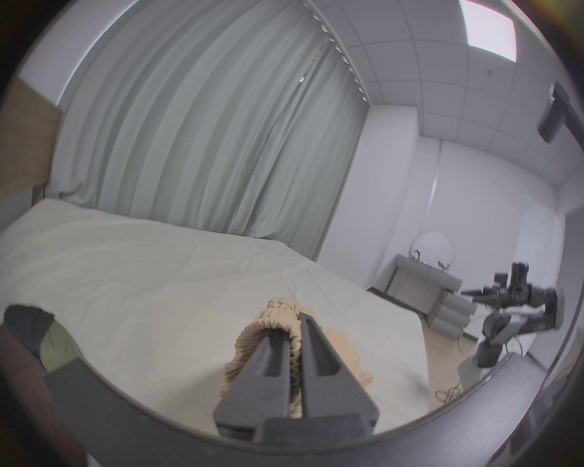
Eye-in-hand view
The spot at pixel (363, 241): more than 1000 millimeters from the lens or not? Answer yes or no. yes
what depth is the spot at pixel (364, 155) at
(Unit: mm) 2034 millimeters
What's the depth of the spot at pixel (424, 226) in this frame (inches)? 79 inches
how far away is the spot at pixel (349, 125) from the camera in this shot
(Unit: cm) 182 centimeters
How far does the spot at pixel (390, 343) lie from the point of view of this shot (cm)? 47 centimeters
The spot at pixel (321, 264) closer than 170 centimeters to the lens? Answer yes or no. no
